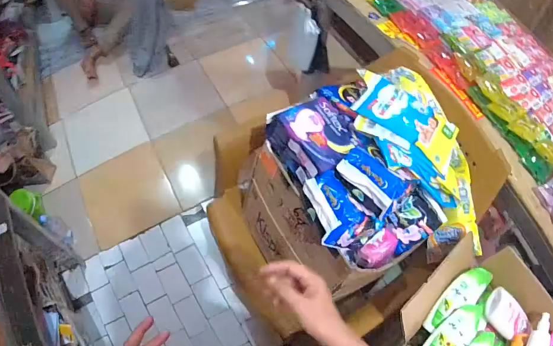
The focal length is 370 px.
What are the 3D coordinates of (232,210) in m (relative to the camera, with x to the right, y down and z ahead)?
(-0.123, 0.105, 1.014)

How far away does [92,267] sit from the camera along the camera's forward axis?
51.94 inches

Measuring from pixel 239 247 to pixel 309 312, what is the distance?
0.566 meters

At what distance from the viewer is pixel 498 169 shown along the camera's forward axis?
717 mm

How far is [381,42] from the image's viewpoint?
0.890 meters

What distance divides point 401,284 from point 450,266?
0.490ft

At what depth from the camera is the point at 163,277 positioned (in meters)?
1.332

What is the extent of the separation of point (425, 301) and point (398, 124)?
0.366 meters

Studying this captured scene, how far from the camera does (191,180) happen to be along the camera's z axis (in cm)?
257.4

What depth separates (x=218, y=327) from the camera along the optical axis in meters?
1.257

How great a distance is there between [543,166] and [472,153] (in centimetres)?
21.0

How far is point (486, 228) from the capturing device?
4.385ft

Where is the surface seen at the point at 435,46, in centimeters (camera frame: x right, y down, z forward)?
(42.2, -34.9, 87.0)

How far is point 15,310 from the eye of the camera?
604 millimetres

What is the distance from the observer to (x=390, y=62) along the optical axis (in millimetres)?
853

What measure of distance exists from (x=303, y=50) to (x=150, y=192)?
848 mm

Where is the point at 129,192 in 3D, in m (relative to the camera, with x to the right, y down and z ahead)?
(-0.635, 0.075, 1.487)
